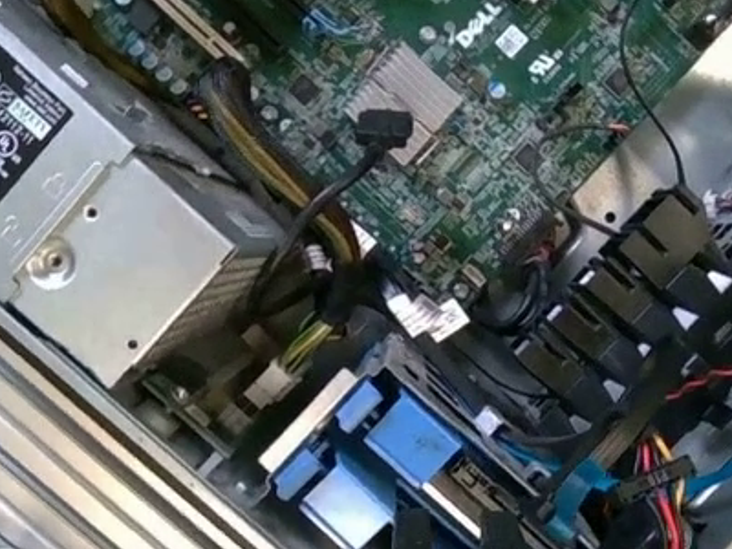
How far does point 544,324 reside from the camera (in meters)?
0.315

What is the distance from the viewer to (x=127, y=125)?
0.823ft

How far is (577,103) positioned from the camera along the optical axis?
0.370 meters

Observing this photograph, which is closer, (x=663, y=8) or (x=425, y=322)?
(x=425, y=322)

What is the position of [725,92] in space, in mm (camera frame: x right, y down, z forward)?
(190, -96, 378)

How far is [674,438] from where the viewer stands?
28.8 cm

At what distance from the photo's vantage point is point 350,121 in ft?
1.234

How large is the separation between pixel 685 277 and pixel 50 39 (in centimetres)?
26.8

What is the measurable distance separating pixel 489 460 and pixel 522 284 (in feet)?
0.452

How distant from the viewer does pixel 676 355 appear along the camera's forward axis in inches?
8.97

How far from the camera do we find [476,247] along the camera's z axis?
0.377m

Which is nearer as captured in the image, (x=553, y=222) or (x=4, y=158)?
(x=4, y=158)

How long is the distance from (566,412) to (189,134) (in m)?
0.237

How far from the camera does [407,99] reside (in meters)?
0.367

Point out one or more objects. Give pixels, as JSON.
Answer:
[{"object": "disk", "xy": [372, 462]}]

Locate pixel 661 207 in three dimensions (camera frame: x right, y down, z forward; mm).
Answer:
(122, -28, 295)

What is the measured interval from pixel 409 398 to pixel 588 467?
0.066 metres

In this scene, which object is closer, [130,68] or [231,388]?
[231,388]
